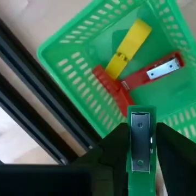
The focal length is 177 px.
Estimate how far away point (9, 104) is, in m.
0.220
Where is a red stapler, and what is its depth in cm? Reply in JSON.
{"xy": [153, 73], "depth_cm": 18.4}
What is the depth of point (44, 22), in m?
0.188
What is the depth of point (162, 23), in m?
0.169
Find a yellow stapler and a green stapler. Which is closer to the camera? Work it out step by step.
Yellow stapler: pixel (125, 46), depth ≈ 17.4 cm
Green stapler: pixel (140, 131), depth ≈ 9.8 cm
Comparison: 9.8 < 17.4
Closer to the camera: green stapler
